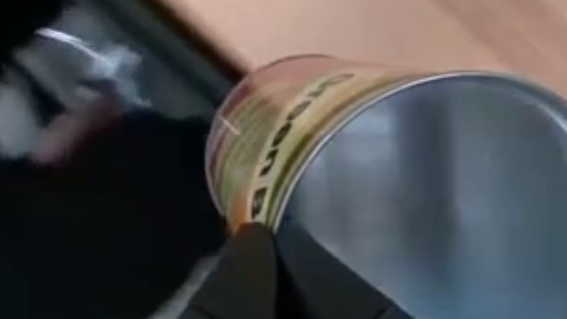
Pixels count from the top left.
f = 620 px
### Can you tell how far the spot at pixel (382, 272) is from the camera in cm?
13.2 centimetres.

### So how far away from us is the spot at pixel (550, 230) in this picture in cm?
13.0 centimetres.

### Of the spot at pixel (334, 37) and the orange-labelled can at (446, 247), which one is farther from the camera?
The spot at pixel (334, 37).

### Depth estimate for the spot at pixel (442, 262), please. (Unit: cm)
13.4 centimetres.

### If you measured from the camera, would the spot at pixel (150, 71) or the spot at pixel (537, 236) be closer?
The spot at pixel (537, 236).

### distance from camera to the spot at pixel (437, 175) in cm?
13.3 centimetres.

